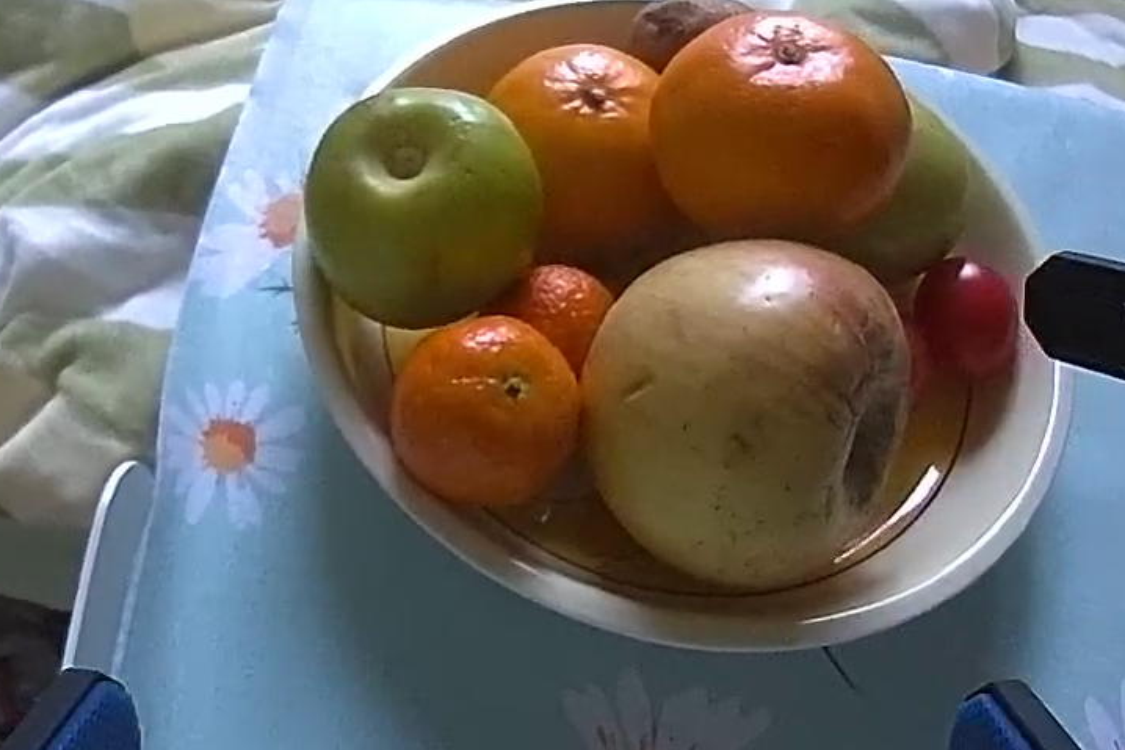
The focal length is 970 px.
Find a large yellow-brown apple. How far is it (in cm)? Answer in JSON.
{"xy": [751, 376], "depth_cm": 16.6}
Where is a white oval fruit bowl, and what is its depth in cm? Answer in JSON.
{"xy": [976, 461], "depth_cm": 23.0}
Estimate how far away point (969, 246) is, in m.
0.26
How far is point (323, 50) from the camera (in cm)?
30.4
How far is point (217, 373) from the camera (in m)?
0.24
